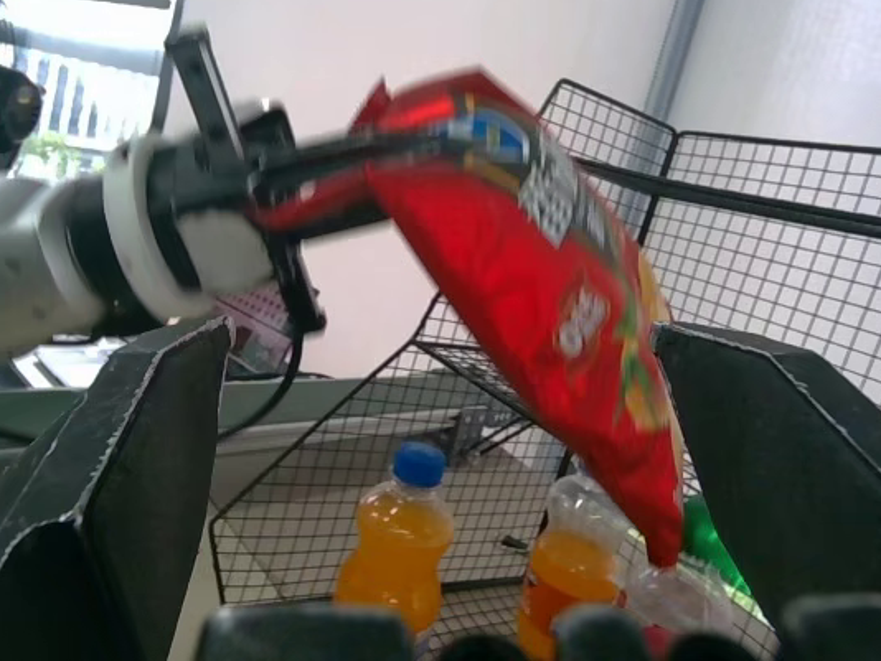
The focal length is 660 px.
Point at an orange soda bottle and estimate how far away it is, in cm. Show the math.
Location: (403, 516)
Edge pixels: (358, 531), (442, 554)
Size in the image = sqrt((442 - 358)**2 + (554 - 531)**2) = 87 px
Real size ~ 4.9 cm
Distance = focal length * real size / size in the image = 660 * 4.9 / 87 = 37.2 cm
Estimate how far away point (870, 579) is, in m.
0.062
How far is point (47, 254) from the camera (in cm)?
22.7
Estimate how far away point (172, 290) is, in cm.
22.8
